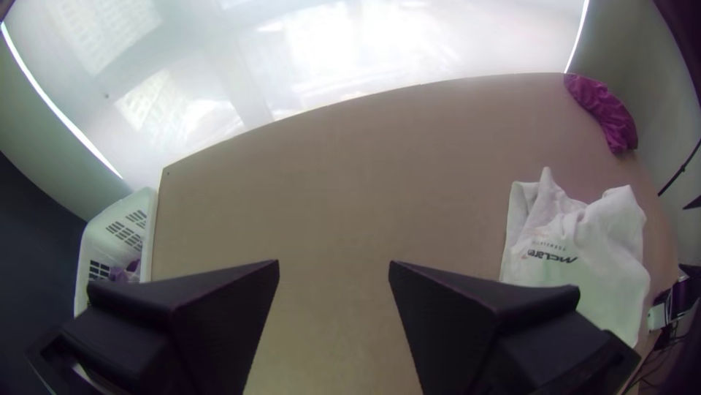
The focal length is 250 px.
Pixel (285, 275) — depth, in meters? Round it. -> 0.32 meters
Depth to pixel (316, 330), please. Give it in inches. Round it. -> 11 inches
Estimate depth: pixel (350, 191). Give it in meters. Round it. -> 0.37 meters
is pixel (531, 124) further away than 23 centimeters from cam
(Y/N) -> Y
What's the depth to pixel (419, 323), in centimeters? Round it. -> 8 centimeters
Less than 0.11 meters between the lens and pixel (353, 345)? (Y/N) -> N
